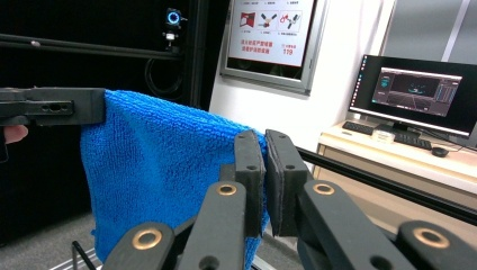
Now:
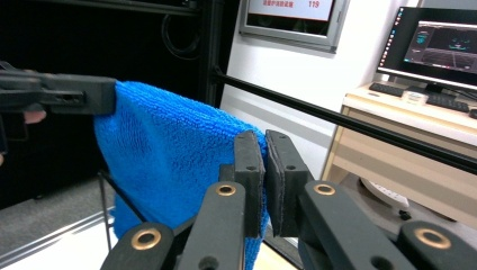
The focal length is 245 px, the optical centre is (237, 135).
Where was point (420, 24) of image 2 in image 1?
[382, 70]
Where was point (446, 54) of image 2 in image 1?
[406, 97]
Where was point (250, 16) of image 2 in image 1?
[230, 59]
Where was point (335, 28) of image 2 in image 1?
[308, 73]
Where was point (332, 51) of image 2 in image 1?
[306, 93]
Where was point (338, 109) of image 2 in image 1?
[314, 149]
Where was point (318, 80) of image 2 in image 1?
[295, 119]
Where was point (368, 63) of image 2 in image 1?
[340, 103]
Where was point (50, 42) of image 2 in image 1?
[31, 85]
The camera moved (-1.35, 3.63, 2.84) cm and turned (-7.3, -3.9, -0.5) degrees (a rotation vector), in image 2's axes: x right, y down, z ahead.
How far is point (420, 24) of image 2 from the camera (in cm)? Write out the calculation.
In image 1: (382, 70)
Lens distortion: small
Without the rotation = (382, 70) rotated by (7.3, 3.9, 0.5) degrees = (414, 33)
Disparity in y = 33 - 24 = 9 px, too small to triangulate
Depth ≈ 127.0 cm
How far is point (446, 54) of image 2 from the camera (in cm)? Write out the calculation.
In image 1: (406, 97)
Lens distortion: small
Without the rotation = (406, 97) rotated by (7.3, 3.9, 0.5) degrees = (438, 63)
Disparity in y = 63 - 54 = 9 px, too small to triangulate
Depth ≈ 122.4 cm
